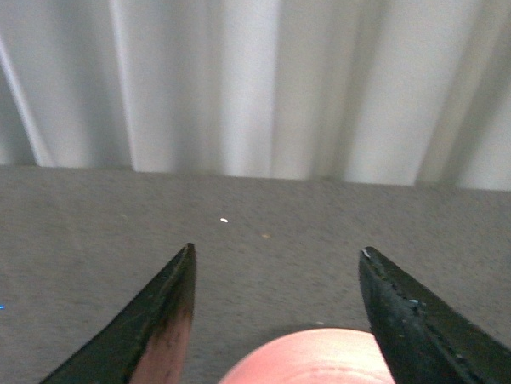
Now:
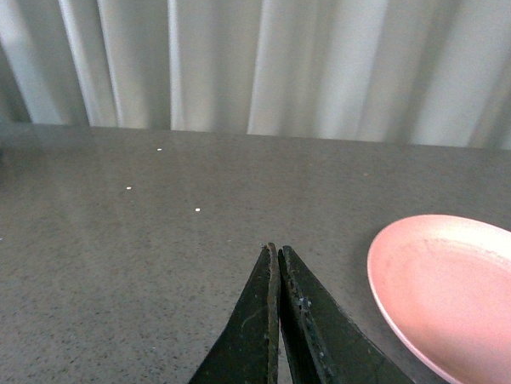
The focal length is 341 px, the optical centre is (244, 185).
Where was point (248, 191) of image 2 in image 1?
[88, 267]
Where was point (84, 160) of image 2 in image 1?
out of view
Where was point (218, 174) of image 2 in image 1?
[61, 237]
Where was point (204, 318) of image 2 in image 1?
out of view
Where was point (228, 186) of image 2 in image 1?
[63, 259]
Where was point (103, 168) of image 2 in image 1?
out of view
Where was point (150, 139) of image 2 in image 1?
[3, 176]
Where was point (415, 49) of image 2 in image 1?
[333, 61]
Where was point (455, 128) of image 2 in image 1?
[396, 164]
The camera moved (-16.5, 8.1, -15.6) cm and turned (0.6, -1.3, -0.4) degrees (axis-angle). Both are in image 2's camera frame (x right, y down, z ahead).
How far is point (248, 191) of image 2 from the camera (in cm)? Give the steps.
In image 1: (88, 267)
Lens distortion: small
Corrected for the turn = (88, 267) rotated by (-0.6, 1.3, 0.4) degrees = (96, 269)
Parallax in x = 96 − 248 = -152 px
Pixels from centre = 96 − 244 = -148 px
Depth = (focal length × move right − pixels from centre × move ahead) ÷ parallax = (341 × (-16.5) − (-148) × (-15.6)) ÷ (-152) = (-5626.5 − 2308.8) ÷ (-152) = -7935.3 ÷ (-152) = 52.2 cm
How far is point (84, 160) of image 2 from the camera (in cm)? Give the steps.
In image 1: out of view, so can't triangulate
Depth ≈ 59.6 cm
